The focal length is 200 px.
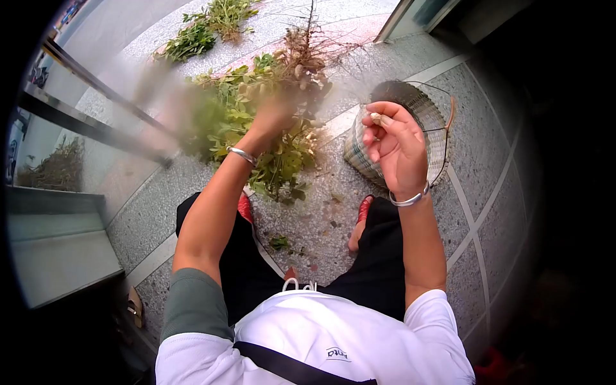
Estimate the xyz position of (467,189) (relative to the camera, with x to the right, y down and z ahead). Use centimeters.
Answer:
(95.1, -0.7, 87.9)

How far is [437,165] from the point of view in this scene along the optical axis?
0.615 metres

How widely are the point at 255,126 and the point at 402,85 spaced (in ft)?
1.855

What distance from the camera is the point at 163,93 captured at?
68.4 centimetres

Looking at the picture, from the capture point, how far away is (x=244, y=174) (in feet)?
0.972

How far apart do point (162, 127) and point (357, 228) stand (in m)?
0.921

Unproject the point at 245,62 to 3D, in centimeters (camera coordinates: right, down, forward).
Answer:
(-28.8, -60.6, 75.5)

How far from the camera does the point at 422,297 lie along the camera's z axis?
0.249 metres

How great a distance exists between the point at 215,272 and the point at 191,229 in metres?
0.072

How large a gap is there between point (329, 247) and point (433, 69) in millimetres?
1276

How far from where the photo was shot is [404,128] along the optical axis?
0.190 meters

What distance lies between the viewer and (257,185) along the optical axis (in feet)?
1.615

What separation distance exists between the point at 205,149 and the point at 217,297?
67.1cm

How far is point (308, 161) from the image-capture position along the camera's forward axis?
17.94 inches

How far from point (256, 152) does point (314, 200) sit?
484 millimetres

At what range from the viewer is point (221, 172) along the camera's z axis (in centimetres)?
26.7

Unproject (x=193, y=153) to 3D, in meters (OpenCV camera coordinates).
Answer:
(-0.468, -0.153, 0.708)

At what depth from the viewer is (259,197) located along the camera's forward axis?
743mm
